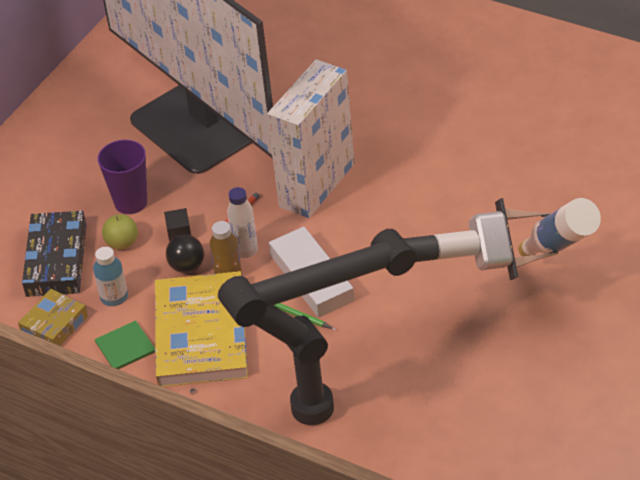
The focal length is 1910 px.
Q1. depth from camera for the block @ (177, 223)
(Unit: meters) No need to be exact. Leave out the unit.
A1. 3.3

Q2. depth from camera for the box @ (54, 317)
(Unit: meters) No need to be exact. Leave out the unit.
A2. 3.2

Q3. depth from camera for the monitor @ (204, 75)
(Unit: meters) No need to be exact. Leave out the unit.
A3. 3.4

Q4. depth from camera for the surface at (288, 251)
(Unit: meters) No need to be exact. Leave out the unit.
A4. 3.2

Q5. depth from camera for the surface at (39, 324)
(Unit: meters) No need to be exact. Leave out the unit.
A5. 3.2

